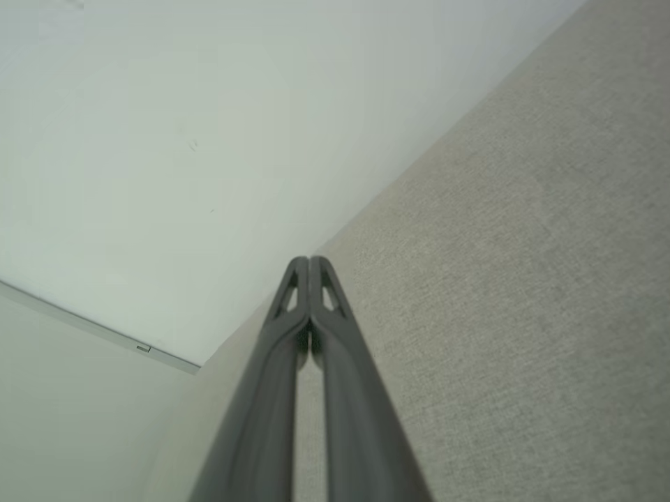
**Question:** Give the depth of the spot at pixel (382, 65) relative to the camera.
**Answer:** Close to 521 millimeters.

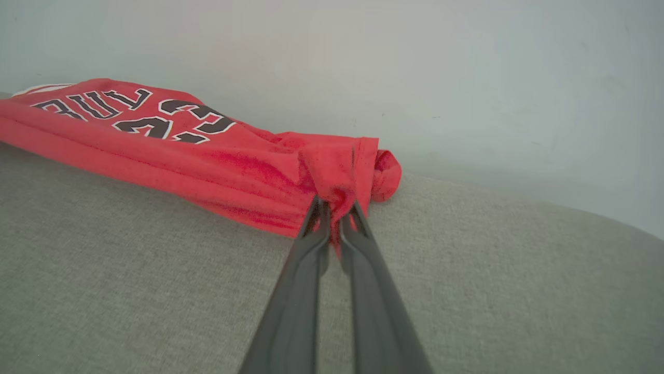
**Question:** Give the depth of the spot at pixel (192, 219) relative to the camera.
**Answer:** Close to 204 millimeters.

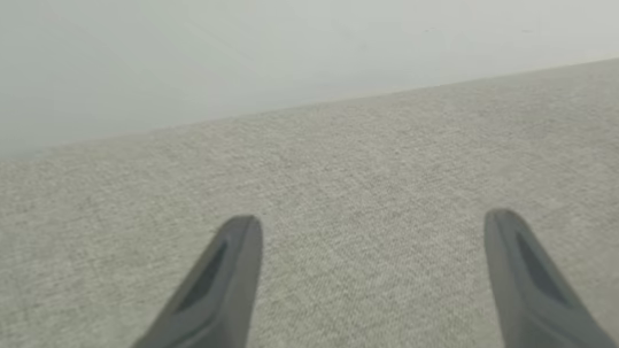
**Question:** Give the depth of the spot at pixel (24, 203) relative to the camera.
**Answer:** Close to 208 millimeters.

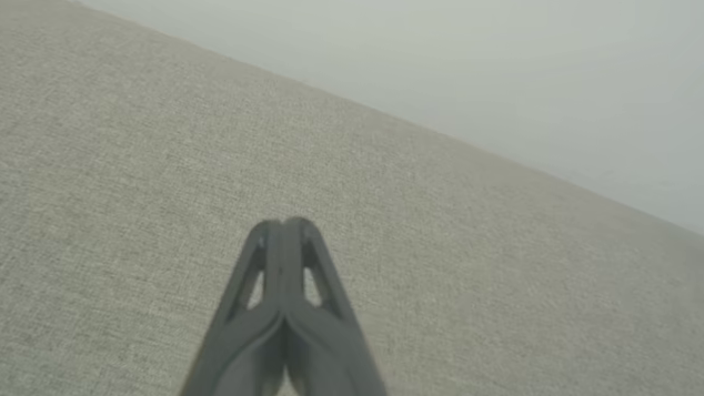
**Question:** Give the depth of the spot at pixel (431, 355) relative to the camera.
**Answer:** Close to 262 millimeters.

